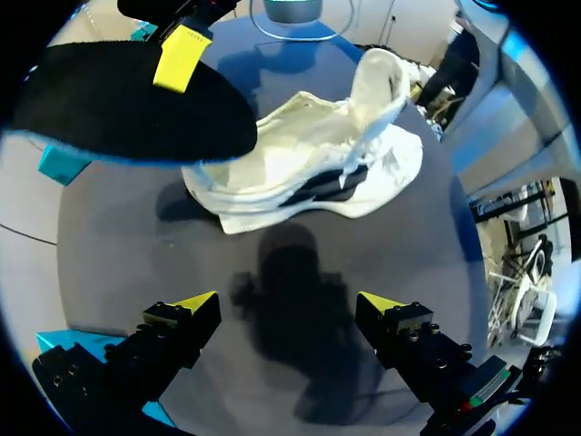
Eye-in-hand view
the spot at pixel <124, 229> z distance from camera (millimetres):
228
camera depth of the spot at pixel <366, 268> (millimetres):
217
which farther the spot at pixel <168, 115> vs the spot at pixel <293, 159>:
spot at pixel <293, 159>
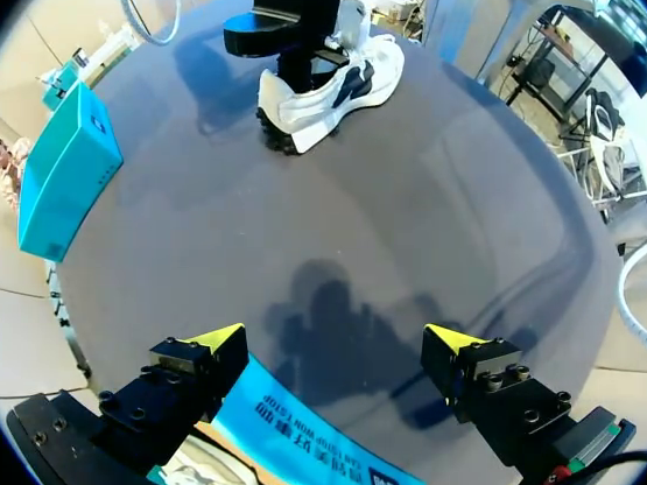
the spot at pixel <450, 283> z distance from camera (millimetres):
283
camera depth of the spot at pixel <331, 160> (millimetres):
329
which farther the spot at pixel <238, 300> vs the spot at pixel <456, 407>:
spot at pixel <238, 300>
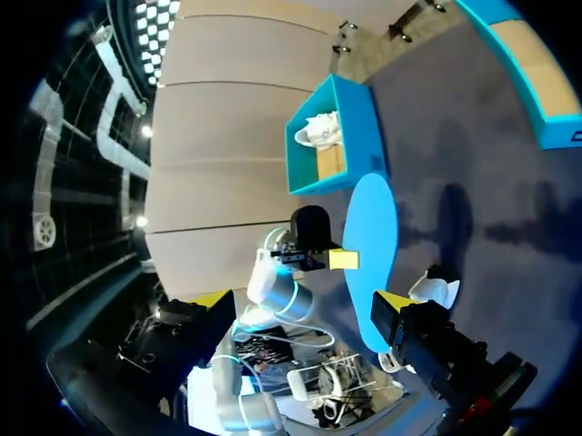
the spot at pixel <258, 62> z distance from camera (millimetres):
1336
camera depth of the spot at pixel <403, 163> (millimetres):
417
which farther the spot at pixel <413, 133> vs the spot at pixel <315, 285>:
spot at pixel <315, 285>
